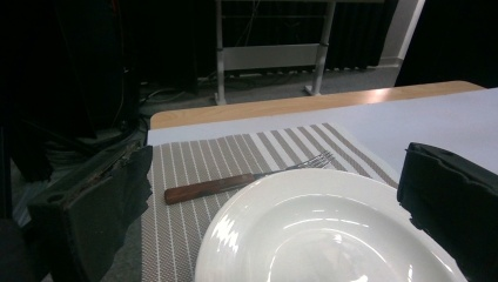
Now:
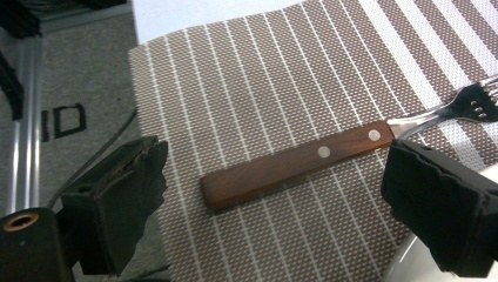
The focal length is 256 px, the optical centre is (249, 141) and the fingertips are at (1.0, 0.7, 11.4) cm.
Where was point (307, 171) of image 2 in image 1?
[213, 189]
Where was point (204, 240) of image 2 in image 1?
[161, 213]
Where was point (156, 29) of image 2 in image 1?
[157, 143]
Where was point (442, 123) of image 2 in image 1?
[277, 173]
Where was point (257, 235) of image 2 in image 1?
[186, 212]
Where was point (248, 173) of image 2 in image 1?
[186, 187]
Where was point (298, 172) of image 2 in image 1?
[209, 187]
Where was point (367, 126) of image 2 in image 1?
[243, 174]
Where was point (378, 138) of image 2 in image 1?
[246, 178]
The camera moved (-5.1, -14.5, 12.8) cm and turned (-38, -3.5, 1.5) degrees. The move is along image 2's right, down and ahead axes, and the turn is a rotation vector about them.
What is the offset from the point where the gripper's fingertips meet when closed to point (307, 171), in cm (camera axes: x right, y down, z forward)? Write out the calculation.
Same point in image 1: (213, 189)
Lens distortion: small
Corrected for the turn = (213, 189) rotated by (38, 3.5, -1.5) degrees = (225, 10)
Disparity in y = 10 − 171 = -161 px
Pixels from centre = 10 − 141 = -131 px
Depth = (focal length × move down − pixels from centre × move ahead) ÷ disparity = (256 × (-14.5) − (-131) × 12.8) ÷ (-161) = (-3712 − (-1676.8)) ÷ (-161) = -2035.2 ÷ (-161) = 12.6 cm
Right of the camera = (x − centre x) × depth ÷ focal length = (307 − 249) × 12.6 ÷ 256 = 2.9 cm
Down from the camera = (y − centre y) × depth ÷ focal length = (171 − 141) × 12.6 ÷ 256 = 1.5 cm
From the fingertips = (right, down, depth) − fingertips = (2.9, 1.5, 12.6) − (1.0, 0.7, 11.4) = (1.9, 0.8, 1.2) cm
Would the fingertips close on that exact spot? maybe
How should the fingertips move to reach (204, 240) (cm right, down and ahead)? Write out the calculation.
Same point in image 1: (161, 213)
Lens distortion: small
Corrected for the turn = (161, 213) rotated by (38, 3.5, -1.5) degrees = (175, 39)
Disparity in y = 39 − 240 = -201 px
Pixels from centre = 39 − 141 = -102 px
Depth = (focal length × move down − pixels from centre × move ahead) ÷ disparity = (256 × (-14.5) − (-102) × 12.8) ÷ (-201) = (-3712 − (-1305.6)) ÷ (-201) = -2406.4 ÷ (-201) = 12.0 cm
Right of the camera = (x − centre x) × depth ÷ focal length = (204 − 249) × 12.0 ÷ 256 = -2.1 cm
Down from the camera = (y − centre y) × depth ÷ focal length = (240 − 141) × 12.0 ÷ 256 = 4.6 cm
From the fingertips = (right, down, depth) − fingertips = (-2.1, 4.6, 12.0) − (1.0, 0.7, 11.4) = (-3.1, 3.9, 0.6) cm
Would the fingertips close on that exact spot? no
